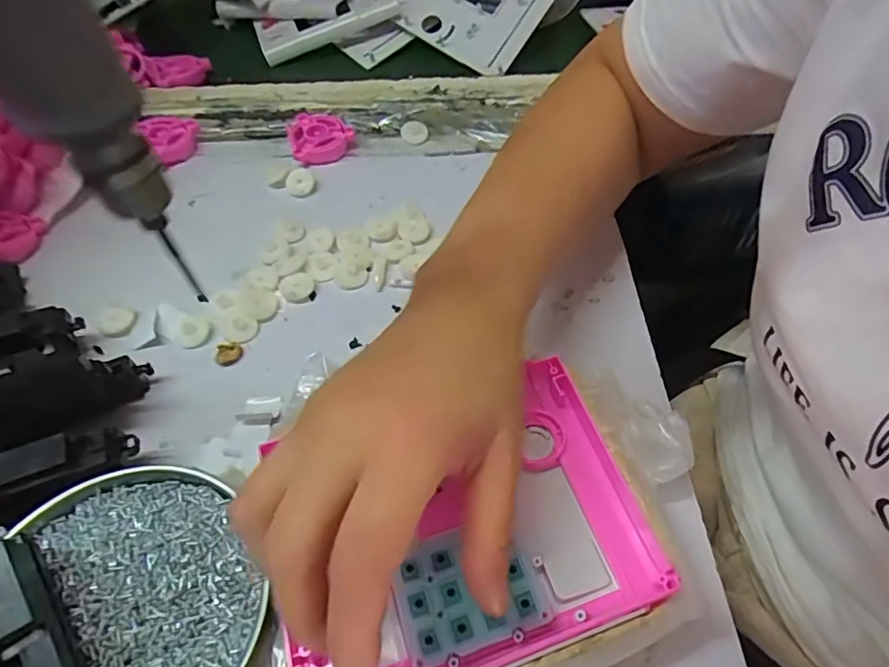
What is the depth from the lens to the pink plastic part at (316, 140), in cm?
47.6
